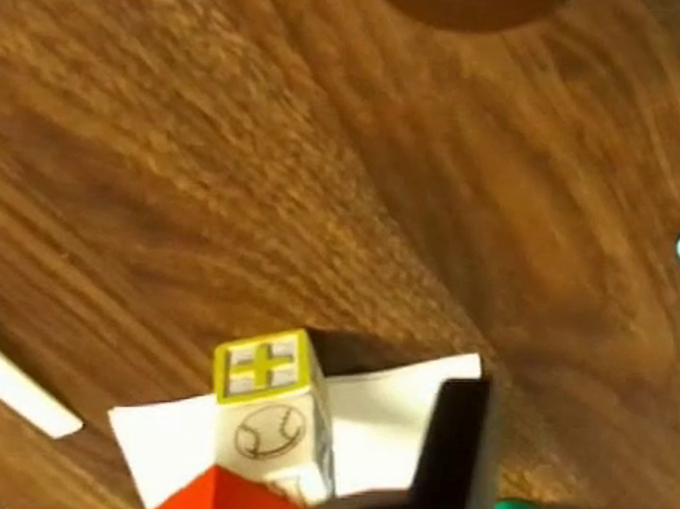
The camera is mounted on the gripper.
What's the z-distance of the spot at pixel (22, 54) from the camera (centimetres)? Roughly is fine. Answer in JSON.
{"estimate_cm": 31}
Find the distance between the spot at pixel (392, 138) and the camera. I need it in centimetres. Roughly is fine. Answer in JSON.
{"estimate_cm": 33}
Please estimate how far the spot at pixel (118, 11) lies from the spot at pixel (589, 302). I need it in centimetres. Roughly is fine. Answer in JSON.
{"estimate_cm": 18}
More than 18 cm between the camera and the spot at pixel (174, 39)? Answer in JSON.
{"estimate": true}
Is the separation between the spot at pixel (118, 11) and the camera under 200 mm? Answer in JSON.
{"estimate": false}
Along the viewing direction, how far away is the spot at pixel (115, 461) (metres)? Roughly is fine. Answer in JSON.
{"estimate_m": 0.41}
